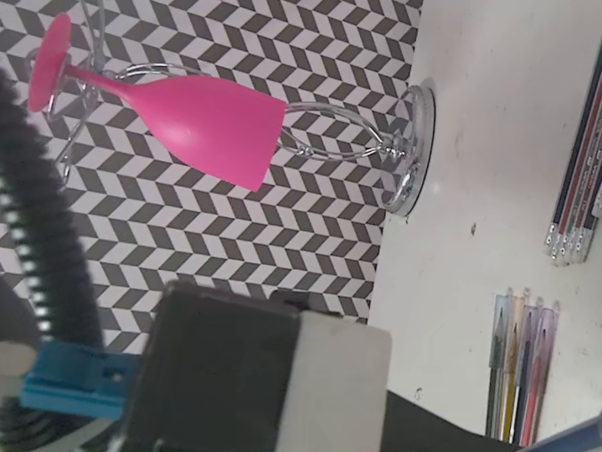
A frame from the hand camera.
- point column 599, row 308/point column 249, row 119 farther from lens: point column 249, row 119
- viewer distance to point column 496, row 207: 16 inches
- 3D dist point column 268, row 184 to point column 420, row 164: 9 inches
